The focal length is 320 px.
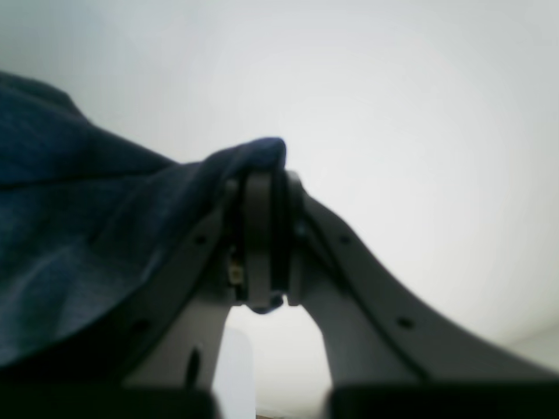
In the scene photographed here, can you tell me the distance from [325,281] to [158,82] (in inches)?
18.78

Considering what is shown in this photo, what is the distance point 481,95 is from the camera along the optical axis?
0.554m

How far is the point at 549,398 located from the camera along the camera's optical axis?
0.129 ft

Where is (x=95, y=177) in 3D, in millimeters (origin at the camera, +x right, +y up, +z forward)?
(-81, 14, 138)

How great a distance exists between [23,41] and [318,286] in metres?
0.529

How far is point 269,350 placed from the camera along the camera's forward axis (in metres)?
0.892

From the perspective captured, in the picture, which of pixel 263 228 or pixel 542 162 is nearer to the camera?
pixel 263 228

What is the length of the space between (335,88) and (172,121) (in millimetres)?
268

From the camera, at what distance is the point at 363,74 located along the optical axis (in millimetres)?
503

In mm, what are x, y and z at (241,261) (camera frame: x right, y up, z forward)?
(-12, -16, 98)

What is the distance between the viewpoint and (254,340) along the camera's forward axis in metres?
0.845

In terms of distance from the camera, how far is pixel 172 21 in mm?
418

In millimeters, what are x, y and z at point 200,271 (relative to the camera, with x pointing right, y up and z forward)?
(-18, -14, 73)

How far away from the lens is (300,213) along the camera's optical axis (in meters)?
0.095

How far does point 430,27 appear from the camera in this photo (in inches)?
18.60

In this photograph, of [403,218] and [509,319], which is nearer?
[403,218]

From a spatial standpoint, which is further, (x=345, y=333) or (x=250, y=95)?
(x=250, y=95)

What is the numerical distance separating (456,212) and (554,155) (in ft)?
0.702

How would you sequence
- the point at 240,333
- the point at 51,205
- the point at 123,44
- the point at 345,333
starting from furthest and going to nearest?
the point at 240,333, the point at 123,44, the point at 51,205, the point at 345,333

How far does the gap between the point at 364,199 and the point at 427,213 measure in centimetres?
16.5

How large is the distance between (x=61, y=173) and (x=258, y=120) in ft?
1.385

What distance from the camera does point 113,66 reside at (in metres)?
0.443

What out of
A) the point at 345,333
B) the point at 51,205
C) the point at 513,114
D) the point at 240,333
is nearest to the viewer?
the point at 345,333
